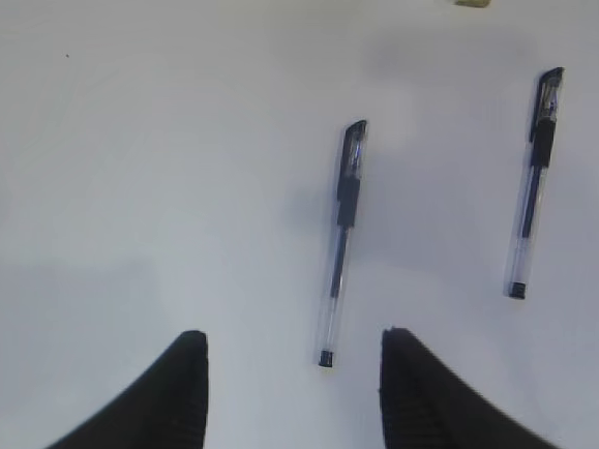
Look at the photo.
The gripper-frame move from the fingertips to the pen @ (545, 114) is 16 centimetres right, 3 centimetres up and 23 centimetres forward.
